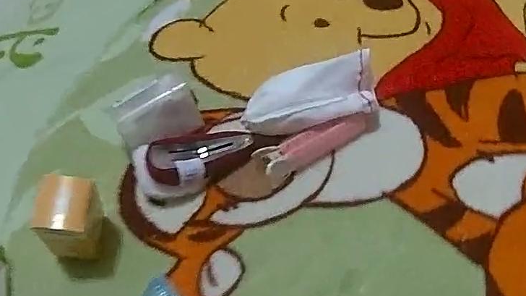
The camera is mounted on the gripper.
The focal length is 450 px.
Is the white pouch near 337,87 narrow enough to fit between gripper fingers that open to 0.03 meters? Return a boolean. False
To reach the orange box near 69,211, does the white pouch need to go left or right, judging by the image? left
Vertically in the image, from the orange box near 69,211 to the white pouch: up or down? up
